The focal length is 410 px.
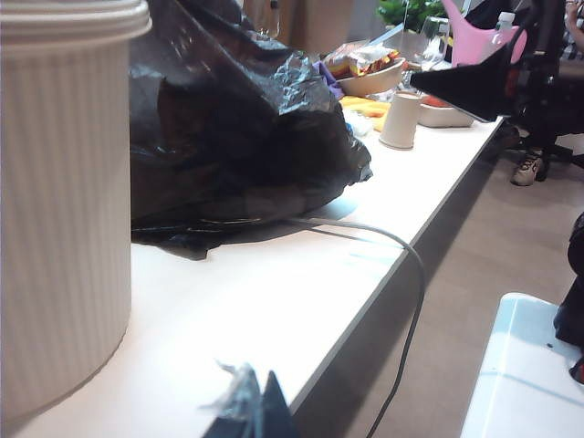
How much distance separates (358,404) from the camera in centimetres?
124.4

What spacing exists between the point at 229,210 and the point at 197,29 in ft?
0.625

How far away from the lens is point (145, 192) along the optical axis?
0.451 meters

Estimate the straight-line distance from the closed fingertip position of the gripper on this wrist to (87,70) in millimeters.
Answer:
178

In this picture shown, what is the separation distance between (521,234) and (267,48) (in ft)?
7.101

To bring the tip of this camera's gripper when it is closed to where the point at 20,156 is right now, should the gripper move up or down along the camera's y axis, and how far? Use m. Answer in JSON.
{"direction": "up", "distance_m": 0.068}

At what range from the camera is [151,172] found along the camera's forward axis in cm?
44.2

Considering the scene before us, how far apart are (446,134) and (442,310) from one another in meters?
0.911

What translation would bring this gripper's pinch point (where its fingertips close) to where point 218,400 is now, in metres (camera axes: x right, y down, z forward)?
(-0.052, 0.098, 0.220)

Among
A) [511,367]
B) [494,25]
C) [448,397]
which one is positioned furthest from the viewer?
[494,25]

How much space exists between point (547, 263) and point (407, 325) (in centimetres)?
95.6

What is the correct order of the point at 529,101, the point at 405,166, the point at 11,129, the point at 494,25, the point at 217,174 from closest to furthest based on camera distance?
1. the point at 11,129
2. the point at 529,101
3. the point at 217,174
4. the point at 405,166
5. the point at 494,25

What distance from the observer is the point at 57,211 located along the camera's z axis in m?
0.226

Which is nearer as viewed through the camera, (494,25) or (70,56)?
(70,56)

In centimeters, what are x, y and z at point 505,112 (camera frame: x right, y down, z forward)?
(16.8, -8.8, 33.9)

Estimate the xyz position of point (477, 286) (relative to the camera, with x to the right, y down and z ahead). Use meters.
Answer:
(0.770, 0.289, 1.802)

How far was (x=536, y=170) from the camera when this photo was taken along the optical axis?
9.507ft

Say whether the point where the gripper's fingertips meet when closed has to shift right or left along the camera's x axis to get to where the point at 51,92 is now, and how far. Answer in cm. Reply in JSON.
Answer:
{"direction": "left", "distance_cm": 10.3}

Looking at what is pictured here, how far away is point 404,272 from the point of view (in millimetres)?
1836

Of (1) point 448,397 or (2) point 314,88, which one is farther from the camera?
(1) point 448,397

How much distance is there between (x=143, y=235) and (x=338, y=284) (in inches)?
8.81

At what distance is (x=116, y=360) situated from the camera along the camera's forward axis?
332mm

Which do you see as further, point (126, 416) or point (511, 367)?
point (511, 367)

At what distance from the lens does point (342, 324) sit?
39.9cm

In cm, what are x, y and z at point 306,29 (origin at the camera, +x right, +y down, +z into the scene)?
(1.9, -58.2, 126.9)

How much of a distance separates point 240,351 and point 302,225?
22.1 cm

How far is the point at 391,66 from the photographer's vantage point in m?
0.982
